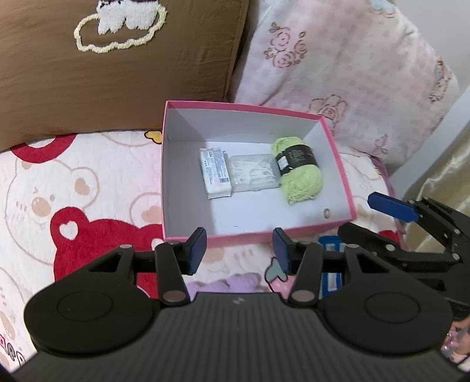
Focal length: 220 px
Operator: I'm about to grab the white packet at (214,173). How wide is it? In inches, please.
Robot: ~1.8 in
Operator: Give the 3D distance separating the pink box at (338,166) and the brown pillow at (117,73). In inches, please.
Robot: ~15.8 in
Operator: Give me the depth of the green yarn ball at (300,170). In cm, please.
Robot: ~37.0 cm
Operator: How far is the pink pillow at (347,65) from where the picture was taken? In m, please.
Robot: ~0.334 m
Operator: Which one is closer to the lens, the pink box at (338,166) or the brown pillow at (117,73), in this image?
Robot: the brown pillow
